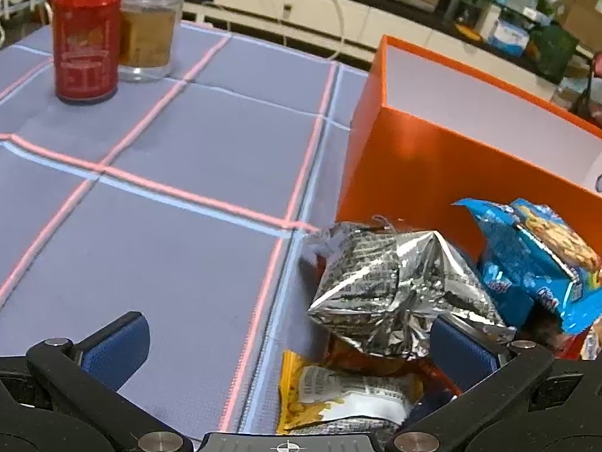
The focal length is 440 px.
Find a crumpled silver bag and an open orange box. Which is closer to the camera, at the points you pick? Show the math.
Crumpled silver bag: pixel (394, 291), depth ≈ 17.9 cm
Open orange box: pixel (430, 164), depth ≈ 27.7 cm
Compare the depths: 17.9 < 27.7
Answer: crumpled silver bag
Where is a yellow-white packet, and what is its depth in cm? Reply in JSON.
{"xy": [342, 400], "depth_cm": 19.4}
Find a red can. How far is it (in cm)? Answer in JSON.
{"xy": [87, 39], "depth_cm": 32.5}
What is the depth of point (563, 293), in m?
0.17
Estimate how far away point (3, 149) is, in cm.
29.8
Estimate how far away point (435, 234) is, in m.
0.19
